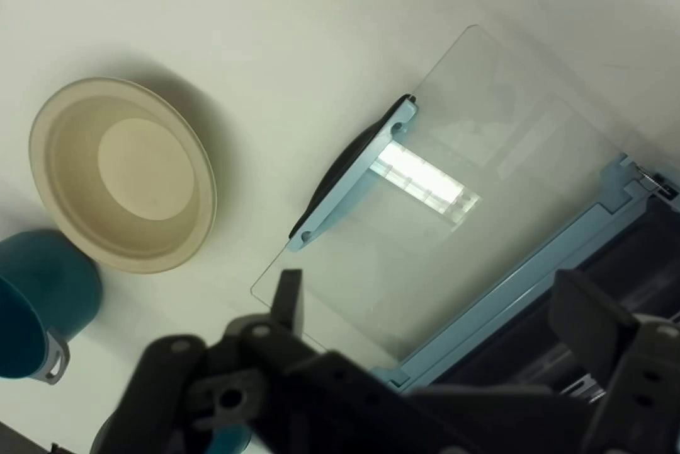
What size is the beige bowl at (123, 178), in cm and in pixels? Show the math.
True span ~ 15.6 cm
Opposite edges: (66, 86), (180, 263)
Apparent span = sqrt((180 - 66)**2 + (263 - 86)**2) = 211 px
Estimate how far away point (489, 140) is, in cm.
32.8
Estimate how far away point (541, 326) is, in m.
0.34
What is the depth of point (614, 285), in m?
0.32
